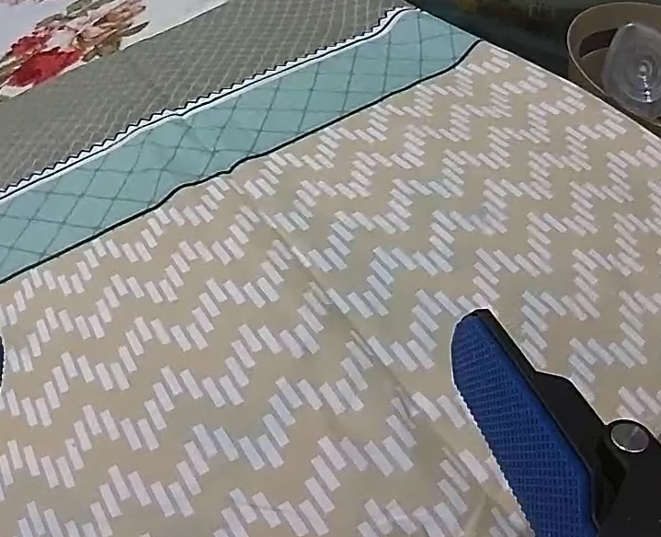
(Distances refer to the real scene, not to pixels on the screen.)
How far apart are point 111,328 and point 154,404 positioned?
0.052 meters

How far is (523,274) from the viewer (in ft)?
0.924

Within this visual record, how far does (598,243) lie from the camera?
0.951ft

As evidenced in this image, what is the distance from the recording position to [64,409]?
0.794 ft

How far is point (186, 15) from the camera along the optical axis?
63.0 cm

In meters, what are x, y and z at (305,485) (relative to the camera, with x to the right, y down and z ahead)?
(-0.007, 0.089, 0.221)

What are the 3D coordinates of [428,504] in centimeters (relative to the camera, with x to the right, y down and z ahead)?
(4.2, 9.4, 21.1)

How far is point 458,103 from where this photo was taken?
379mm

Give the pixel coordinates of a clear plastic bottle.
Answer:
(643, 72)

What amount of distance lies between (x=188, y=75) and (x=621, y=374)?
38.5 centimetres

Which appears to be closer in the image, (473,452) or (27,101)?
(473,452)

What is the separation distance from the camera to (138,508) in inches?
8.39

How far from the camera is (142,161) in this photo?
14.09 inches

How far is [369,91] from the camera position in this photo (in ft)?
1.300

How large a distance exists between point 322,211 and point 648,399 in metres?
0.203

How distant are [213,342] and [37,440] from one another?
0.321 feet

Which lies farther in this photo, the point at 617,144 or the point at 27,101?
the point at 27,101

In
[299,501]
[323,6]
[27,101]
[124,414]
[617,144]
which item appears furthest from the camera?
[323,6]

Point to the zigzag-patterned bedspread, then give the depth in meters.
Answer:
[245,286], 0.287 meters
